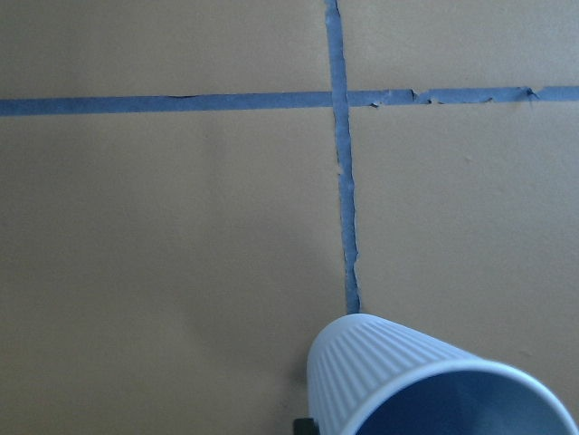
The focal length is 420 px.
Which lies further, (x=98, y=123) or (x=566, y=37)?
(x=566, y=37)

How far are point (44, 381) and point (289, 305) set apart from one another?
0.14 metres

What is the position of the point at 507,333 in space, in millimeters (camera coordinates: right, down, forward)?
(135, 70, 262)

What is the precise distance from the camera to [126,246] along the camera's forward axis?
0.24m

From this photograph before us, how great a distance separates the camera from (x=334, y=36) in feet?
0.87

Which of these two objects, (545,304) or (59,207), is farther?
(545,304)

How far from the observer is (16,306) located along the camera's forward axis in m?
0.24

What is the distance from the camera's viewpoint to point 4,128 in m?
0.24

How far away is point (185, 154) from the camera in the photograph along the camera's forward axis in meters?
0.25

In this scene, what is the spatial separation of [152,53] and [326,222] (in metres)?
0.15

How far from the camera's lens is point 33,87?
246mm

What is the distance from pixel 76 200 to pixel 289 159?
0.13m

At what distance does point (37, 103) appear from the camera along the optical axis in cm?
24.6

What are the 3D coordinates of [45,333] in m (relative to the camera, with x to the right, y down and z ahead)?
(-0.138, 0.064, 0.237)

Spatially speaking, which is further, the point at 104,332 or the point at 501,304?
the point at 501,304

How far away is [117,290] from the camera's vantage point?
24.2 centimetres

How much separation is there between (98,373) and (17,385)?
0.144ft

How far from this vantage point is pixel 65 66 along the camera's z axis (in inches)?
9.79

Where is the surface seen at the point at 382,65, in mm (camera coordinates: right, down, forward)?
(59, -98, 267)

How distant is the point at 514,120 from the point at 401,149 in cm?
7.9

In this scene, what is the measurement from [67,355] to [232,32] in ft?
0.70
